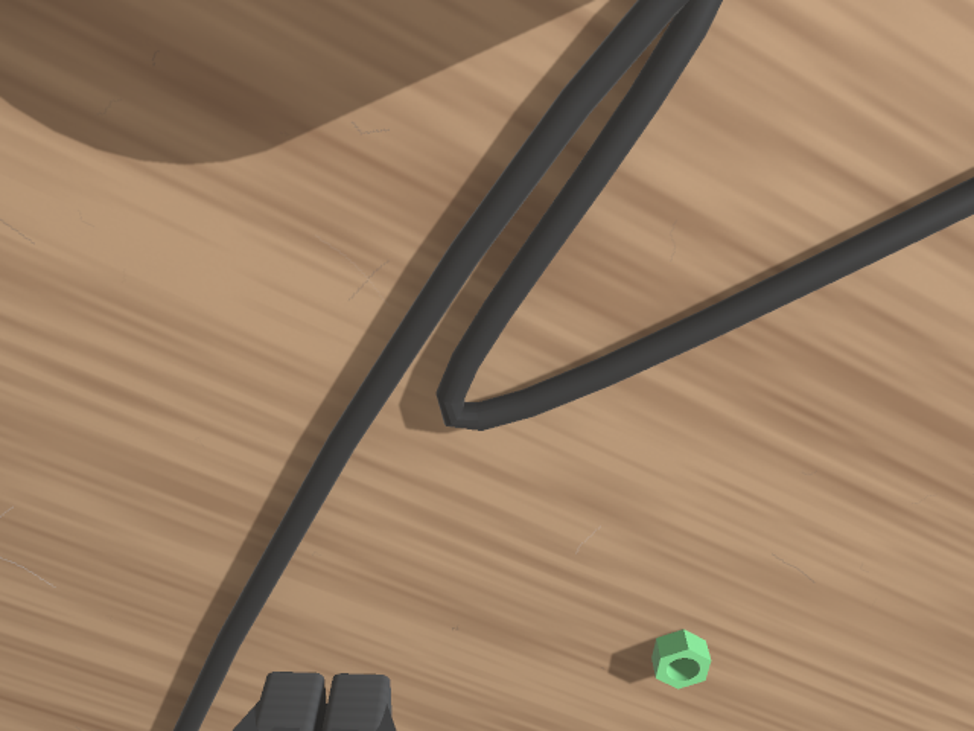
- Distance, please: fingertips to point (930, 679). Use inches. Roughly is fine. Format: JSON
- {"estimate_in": 7}
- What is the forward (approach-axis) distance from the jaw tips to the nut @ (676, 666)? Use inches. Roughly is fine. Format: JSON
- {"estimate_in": 3}
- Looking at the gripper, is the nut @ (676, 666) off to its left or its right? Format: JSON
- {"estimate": "right"}
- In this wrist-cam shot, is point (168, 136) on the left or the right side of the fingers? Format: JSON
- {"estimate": "left"}
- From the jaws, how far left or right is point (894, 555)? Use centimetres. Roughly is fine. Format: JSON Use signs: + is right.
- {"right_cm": 12}
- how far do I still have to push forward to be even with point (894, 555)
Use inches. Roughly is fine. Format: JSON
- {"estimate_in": 3}
